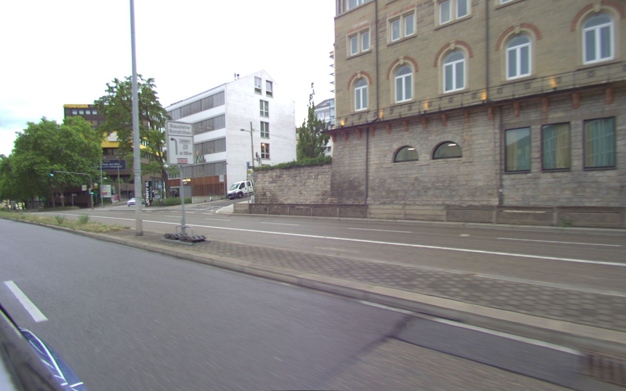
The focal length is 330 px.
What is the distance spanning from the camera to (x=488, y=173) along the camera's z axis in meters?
17.6

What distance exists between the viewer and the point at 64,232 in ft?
44.4

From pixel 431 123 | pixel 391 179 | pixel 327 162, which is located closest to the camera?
pixel 431 123

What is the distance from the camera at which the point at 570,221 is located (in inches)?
493

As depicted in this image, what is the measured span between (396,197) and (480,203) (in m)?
6.70

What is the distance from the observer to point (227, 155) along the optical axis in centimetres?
4644

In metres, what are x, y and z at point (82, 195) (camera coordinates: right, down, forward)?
(-53.79, 0.22, 77.58)

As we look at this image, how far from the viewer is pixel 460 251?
7.83 m

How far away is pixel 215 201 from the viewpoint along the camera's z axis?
3975 cm

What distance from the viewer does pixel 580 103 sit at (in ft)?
50.2

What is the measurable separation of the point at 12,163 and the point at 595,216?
84.9m

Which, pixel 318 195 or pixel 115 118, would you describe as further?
pixel 115 118

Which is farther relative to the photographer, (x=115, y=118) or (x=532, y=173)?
(x=115, y=118)

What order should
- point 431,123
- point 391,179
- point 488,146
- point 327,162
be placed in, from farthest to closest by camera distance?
point 327,162 → point 391,179 → point 431,123 → point 488,146

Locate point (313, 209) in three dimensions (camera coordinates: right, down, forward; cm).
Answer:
(37, 99, 2106)

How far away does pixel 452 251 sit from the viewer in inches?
310

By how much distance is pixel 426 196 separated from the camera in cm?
1976

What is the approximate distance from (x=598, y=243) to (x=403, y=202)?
8683 millimetres

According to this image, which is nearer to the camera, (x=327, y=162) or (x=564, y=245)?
(x=564, y=245)

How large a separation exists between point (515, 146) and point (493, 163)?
4.34 feet

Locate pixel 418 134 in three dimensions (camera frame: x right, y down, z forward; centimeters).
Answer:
(688, -366, 2027)

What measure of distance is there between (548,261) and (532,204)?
321 inches

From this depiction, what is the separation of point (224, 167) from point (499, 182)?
3368cm
